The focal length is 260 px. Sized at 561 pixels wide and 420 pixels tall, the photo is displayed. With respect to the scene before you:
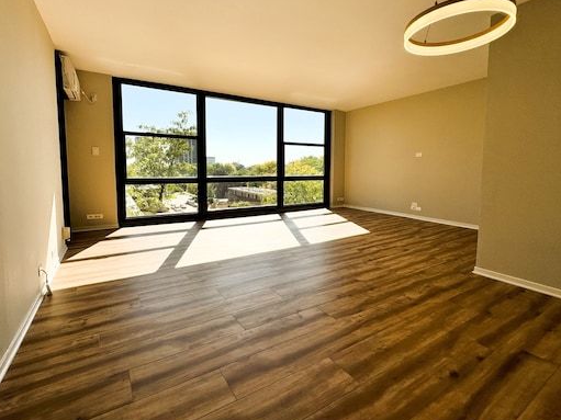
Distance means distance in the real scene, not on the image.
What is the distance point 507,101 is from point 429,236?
95.2 inches

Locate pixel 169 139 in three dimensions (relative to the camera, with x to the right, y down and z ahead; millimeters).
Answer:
(-2151, -1394, 5011)

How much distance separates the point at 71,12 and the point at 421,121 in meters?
5.93

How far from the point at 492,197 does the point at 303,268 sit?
210 cm

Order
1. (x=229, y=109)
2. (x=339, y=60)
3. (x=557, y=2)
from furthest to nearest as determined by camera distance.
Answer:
(x=229, y=109) > (x=339, y=60) > (x=557, y=2)

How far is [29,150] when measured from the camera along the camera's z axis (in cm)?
212

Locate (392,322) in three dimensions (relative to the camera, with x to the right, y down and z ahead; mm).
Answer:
(810, 801, 1973)

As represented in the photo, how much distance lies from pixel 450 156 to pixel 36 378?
244 inches

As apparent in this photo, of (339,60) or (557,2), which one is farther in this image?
(339,60)

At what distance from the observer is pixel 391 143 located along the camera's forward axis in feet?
20.1

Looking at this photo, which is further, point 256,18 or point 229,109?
point 229,109

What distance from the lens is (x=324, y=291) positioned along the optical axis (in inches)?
96.4

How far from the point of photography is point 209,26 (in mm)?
2804

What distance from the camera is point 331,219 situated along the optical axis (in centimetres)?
570

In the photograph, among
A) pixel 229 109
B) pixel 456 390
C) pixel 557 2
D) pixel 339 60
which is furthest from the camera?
pixel 229 109

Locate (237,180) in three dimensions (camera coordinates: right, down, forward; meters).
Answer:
(-0.96, -0.70, 5.87)

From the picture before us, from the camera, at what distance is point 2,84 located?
5.25 ft

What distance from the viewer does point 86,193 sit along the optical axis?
4.43 m

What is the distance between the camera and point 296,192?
682 cm

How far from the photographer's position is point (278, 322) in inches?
77.3

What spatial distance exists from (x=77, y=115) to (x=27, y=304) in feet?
11.5

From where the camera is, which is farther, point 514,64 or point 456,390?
point 514,64

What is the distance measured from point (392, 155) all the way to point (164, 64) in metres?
5.07
